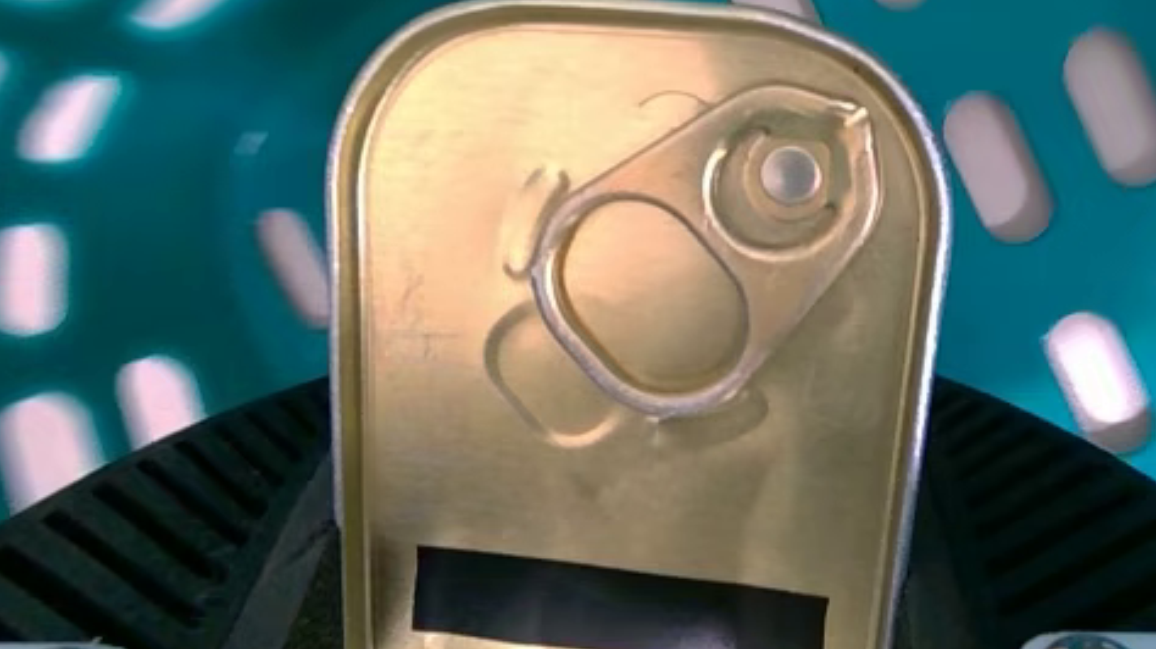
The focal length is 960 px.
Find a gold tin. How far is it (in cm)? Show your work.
Location: (625, 484)
Endpoints: (337, 453), (923, 453)
Span in pixels = 923 − 337 = 586 px
True span ≈ 5.8 cm
Depth = focal length × true span / span in pixels = 960 × 5.8 / 586 = 9.5 cm
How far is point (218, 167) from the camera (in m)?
0.155
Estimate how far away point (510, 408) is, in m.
0.095
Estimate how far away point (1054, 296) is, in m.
0.141
